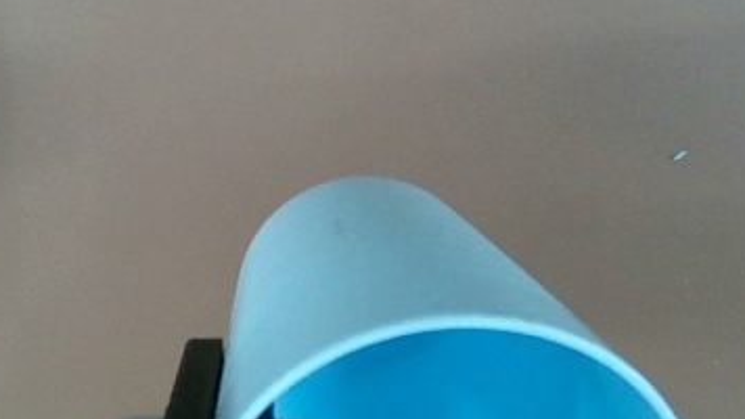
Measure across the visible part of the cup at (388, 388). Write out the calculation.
True size ≈ 6.8 cm
Endpoints: (220, 389), (653, 387)
Apparent size = √((653 − 220)² + (389 − 387)²) = 433 px
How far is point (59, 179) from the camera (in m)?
0.46
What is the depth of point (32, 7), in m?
0.43
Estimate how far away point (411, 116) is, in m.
0.46
